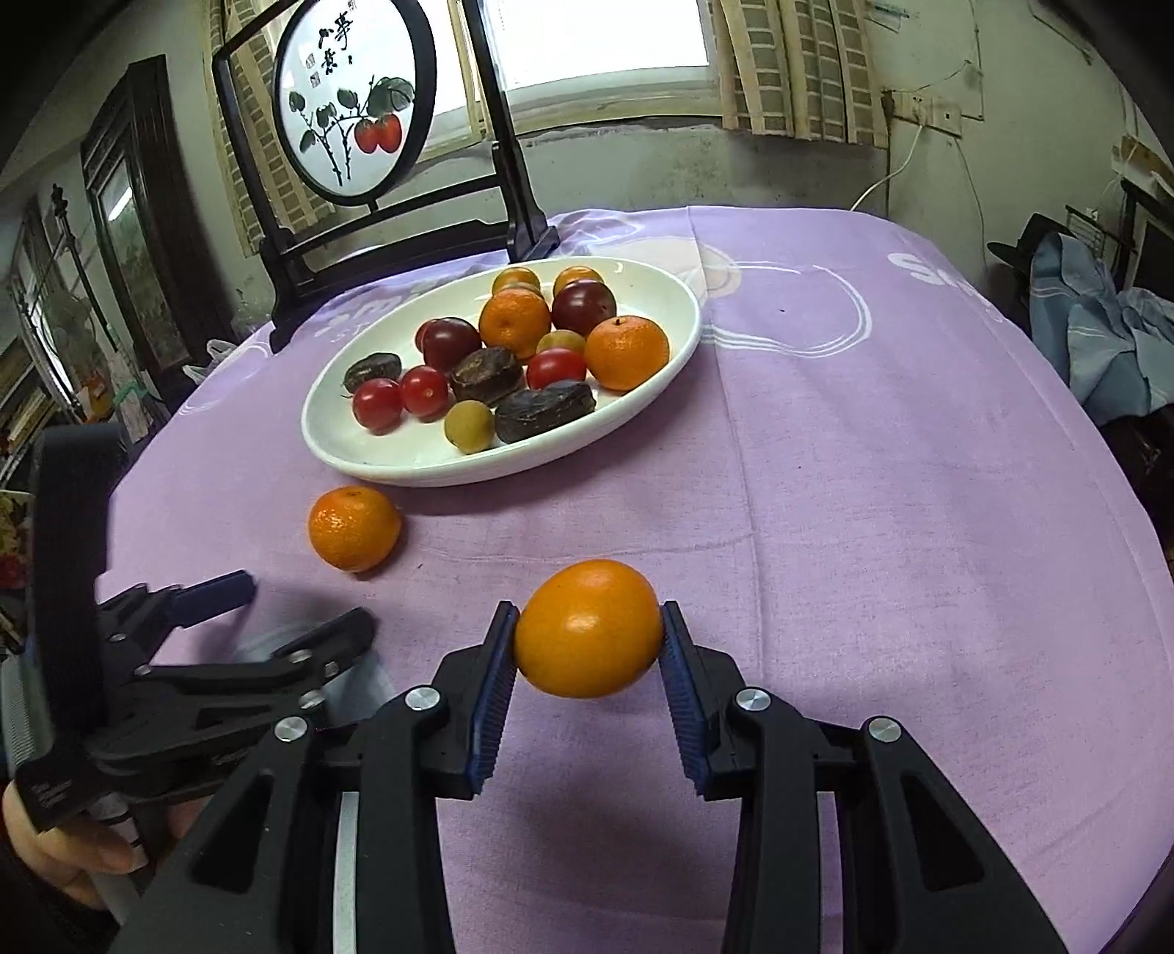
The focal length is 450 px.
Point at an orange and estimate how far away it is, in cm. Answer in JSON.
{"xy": [588, 630], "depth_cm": 10.0}
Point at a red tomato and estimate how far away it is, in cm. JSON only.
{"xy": [552, 365], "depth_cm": 22.1}
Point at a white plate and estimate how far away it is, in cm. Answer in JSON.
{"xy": [662, 299], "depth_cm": 27.4}
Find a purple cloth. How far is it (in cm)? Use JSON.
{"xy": [874, 501], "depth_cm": 16.6}
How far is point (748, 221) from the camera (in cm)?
39.6
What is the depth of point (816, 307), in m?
0.267
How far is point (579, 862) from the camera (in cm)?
10.4
